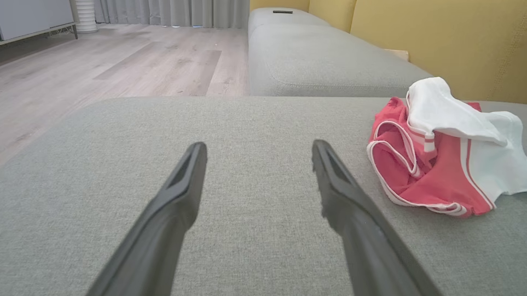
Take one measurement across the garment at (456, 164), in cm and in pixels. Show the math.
Real size ≈ 17.4 cm
Endpoints: (413, 84), (483, 213)
Size in the image = sqrt((483 - 413)^2 + (213 - 84)^2) = 147 px
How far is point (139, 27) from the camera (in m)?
3.459
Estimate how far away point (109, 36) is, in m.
2.847
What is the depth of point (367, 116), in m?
0.433
